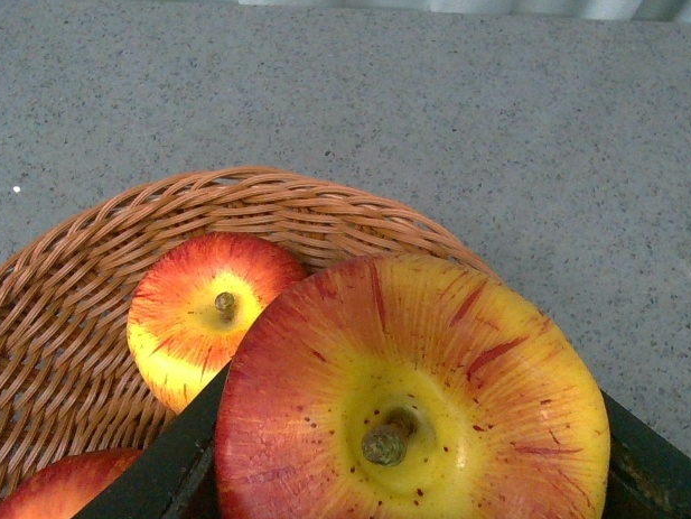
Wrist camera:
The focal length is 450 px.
Figure out whether the spot at <440, 432> or the spot at <26, 141> is nearer the camera. spot at <440, 432>
Farther one, the spot at <222, 201> or the spot at <650, 53>? spot at <650, 53>
The spot at <319, 331> or the spot at <10, 222>, farther from camera? spot at <10, 222>
What is the true 3D distance from the spot at <10, 222> to the spot at <319, 331> (m)? Just the number. 0.261
For the log: distance between the spot at <440, 432> and the spot at <26, 141> (m)? Just the number. 0.315
Say the depth of the spot at <429, 372>. Measure in m. Just the number. 0.068
